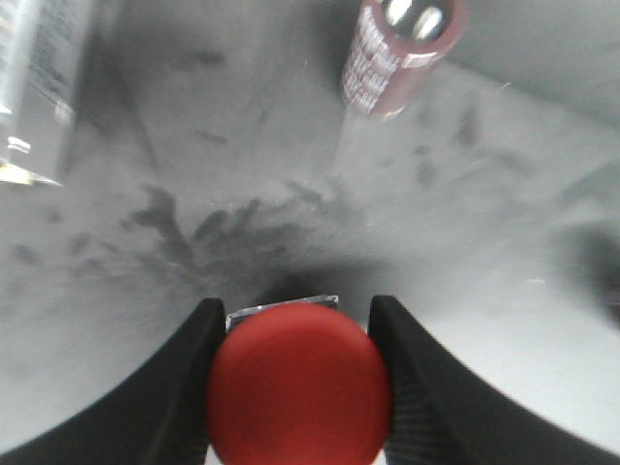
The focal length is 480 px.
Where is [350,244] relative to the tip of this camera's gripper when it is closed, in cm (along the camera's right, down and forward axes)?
(2.2, -1.6, 8.5)

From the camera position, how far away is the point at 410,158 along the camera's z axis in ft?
0.699

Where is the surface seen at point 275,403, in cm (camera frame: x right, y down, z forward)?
(-0.4, 3.6, 8.9)

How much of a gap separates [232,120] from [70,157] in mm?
70

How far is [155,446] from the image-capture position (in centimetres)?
6.2

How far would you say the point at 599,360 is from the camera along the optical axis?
0.660 ft

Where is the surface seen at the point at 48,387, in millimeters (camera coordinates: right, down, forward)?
(-99, 70, 191)

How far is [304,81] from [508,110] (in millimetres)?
93

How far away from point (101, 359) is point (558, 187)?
20.7 centimetres

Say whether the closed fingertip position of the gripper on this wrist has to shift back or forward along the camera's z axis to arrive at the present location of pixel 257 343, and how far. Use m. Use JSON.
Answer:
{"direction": "back", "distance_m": 0.026}

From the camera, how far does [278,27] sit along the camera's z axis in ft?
0.723

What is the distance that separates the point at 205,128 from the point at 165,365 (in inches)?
5.62

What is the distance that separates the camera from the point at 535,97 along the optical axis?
0.723 feet

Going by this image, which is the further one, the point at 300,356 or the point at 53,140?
the point at 53,140

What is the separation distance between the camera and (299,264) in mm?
203

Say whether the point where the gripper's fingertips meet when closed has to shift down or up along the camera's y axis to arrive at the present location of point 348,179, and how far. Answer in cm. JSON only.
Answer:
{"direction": "up", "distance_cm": 4.4}

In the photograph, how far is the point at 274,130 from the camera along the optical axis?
213 mm

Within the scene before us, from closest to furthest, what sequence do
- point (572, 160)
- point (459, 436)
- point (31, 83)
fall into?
point (459, 436) → point (31, 83) → point (572, 160)

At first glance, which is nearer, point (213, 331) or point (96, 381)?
point (213, 331)

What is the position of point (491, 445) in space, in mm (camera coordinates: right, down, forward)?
(25, 30, 63)

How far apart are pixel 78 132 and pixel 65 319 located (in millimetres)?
78

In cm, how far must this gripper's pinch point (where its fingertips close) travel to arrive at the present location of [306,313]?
2.3

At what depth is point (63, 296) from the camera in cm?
19.7

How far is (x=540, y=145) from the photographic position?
8.53 inches

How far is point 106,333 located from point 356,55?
14.8 cm

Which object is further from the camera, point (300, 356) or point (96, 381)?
point (96, 381)

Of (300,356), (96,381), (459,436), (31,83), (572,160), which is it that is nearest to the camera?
(459,436)
